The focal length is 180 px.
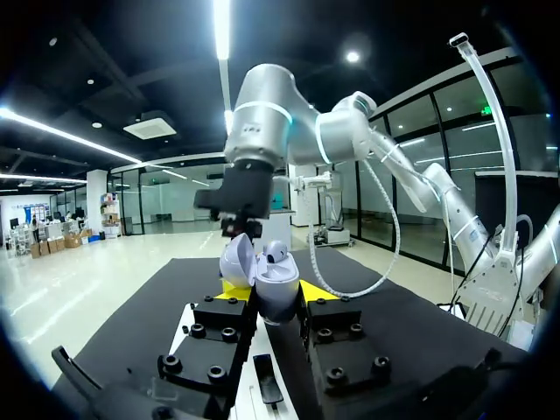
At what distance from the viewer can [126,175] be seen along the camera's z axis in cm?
405.8

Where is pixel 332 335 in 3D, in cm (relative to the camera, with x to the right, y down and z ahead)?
(2.1, 5.1, 6.3)

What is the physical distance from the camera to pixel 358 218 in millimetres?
3535

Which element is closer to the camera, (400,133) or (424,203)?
(424,203)

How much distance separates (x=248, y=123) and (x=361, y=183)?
3599mm

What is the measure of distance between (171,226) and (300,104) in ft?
17.11

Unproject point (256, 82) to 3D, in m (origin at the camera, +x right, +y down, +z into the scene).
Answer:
(-0.043, -0.215, 0.247)

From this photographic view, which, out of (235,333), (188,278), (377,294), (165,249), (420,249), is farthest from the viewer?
(165,249)

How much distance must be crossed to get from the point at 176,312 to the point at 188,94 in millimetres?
2995

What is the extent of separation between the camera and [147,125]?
229.6 centimetres

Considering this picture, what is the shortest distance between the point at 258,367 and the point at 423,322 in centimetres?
27.8

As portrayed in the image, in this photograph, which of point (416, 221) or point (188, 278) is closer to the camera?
point (188, 278)

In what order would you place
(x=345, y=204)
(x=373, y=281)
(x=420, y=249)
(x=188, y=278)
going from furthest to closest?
(x=345, y=204)
(x=420, y=249)
(x=188, y=278)
(x=373, y=281)

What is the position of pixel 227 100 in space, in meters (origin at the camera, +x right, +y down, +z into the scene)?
(-0.813, -1.672, 2.279)

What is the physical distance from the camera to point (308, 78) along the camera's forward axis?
82.97 inches

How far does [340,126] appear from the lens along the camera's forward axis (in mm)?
290

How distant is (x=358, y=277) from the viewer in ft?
1.50

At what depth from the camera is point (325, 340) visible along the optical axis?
62 millimetres

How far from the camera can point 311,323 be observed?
7.3 centimetres

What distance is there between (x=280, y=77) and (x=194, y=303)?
1.617ft

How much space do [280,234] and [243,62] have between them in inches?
96.02

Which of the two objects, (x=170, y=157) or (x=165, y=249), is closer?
(x=165, y=249)

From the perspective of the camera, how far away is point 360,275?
1.538 feet
